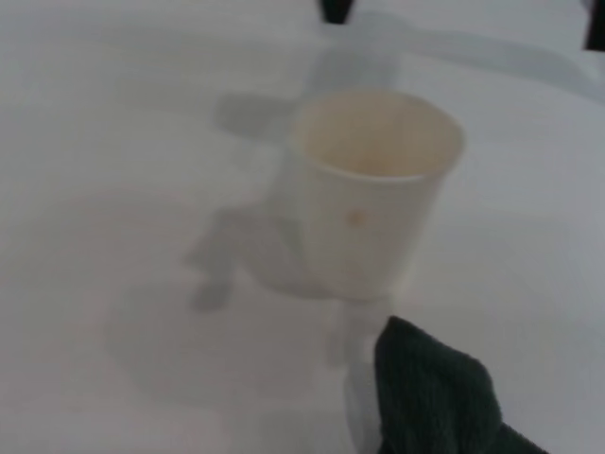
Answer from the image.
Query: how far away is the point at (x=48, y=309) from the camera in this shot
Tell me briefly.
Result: Looks like 26.3 centimeters.
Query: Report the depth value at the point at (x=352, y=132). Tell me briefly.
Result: 26.5 centimeters or so.
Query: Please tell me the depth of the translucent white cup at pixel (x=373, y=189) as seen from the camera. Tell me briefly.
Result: Roughly 21.9 centimeters.
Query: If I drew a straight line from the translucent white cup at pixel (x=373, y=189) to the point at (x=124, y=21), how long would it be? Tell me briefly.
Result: About 35.0 centimeters, straight-line.
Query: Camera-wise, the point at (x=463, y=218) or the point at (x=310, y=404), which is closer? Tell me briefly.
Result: Going with the point at (x=310, y=404).
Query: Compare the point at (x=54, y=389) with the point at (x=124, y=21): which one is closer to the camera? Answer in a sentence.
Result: It's the point at (x=54, y=389).
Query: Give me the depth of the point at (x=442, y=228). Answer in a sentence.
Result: I'd say 32.4 centimeters.
